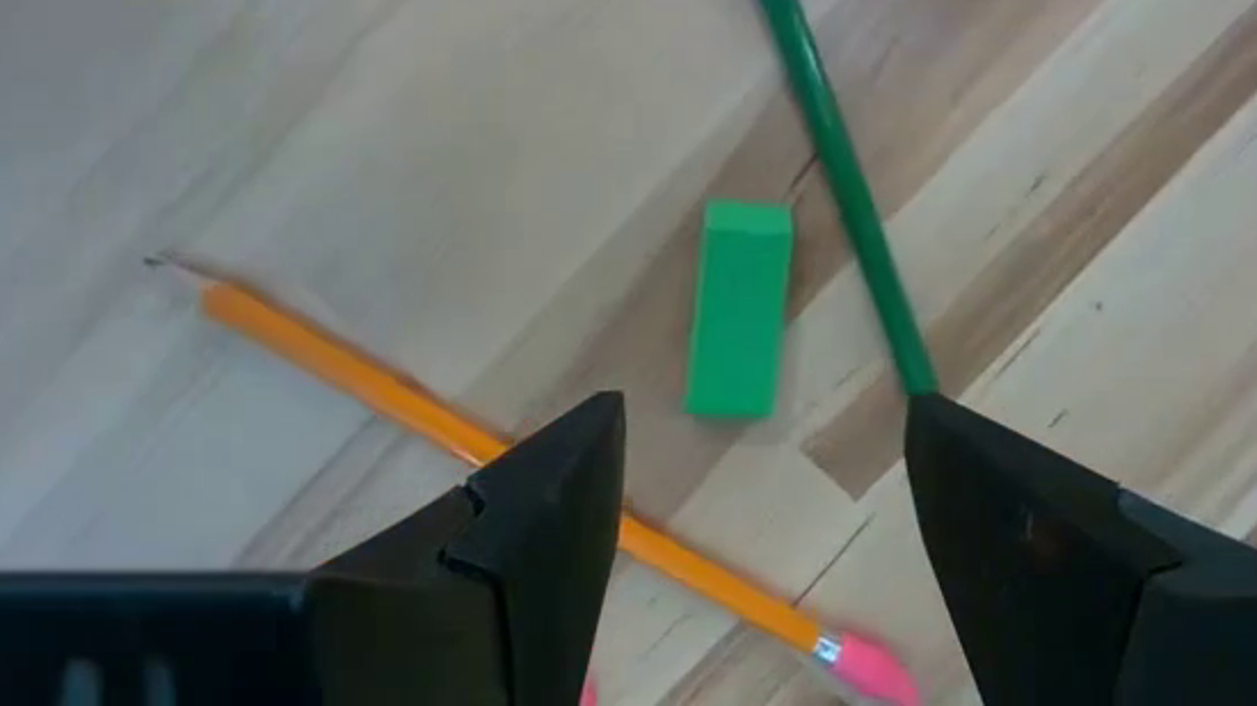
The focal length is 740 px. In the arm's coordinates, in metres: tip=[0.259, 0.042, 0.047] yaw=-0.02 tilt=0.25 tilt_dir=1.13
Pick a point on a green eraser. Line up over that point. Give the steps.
Green eraser: pixel (741, 311)
Where the gripper would land: (730, 353)
Gap right in the image ≈ 0.003 m
Gap up in the image ≈ 0.009 m
Image right, in the arm's axes = (cos(yaw), sin(yaw)) = (cos(-0.02), sin(-0.02)) = (1.000, -0.020)
Image up, in the arm's axes = (-sin(yaw), cos(yaw)) = (0.020, 1.000)
Move = gap right × image right + gap up × image up = 0.003 × (1.000, -0.020) + 0.009 × (0.020, 1.000) = (0.003, 0.009) m
Target = tip + move = (0.259, 0.042) + (0.003, 0.009) = (0.262, 0.051) m
Length of the move = √(0.003² + 0.009²) = 0.009 m
Lined up to begin with (within 0.02 m)? 0.009 < 0.02, so yes
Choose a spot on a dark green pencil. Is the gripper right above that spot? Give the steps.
Dark green pencil: pixel (842, 167)
Where the gripper would land: (730, 353)
Gap right in the image ≈ 0.026 m
Gap up in the image ≈ 0.042 m
Image right, in the arm's axes = (cos(yaw), sin(yaw)) = (cos(-0.02), sin(-0.02)) = (1.000, -0.020)
Image up, in the arm's axes = (-sin(yaw), cos(yaw)) = (0.020, 1.000)
Move = gap right × image right + gap up × image up = 0.026 × (1.000, -0.020) + 0.042 × (0.020, 1.000) = (0.027, 0.041) m
Target = tip + move = (0.259, 0.042) + (0.027, 0.041) = (0.286, 0.083) m
Length of the move = √(0.027² + 0.041²) = 0.049 m
Lined up (within 0.02 m)? 0.049 ≥ 0.02, so no
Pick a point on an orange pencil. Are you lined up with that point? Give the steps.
Orange pencil: pixel (435, 410)
Where the gripper would land: (730, 353)
Gap right in the image ≈ -0.067 m
Gap up in the image ≈ -0.012 m
Image right, in the arm's axes = (cos(yaw), sin(yaw)) = (cos(-0.02), sin(-0.02)) = (1.000, -0.020)
Image up, in the arm's axes = (-sin(yaw), cos(yaw)) = (0.020, 1.000)
Move = gap right × image right + gap up × image up = -0.067 × (1.000, -0.020) + (-0.012) × (0.020, 1.000) = (-0.067, -0.011) m
Target = tip + move = (0.259, 0.042) + (-0.067, -0.011) = (0.192, 0.031) m
Length of the move = √((-0.067)² + (-0.011)²) = 0.068 m
Lined up (within 0.02 m)? 0.068 ≥ 0.02, so no
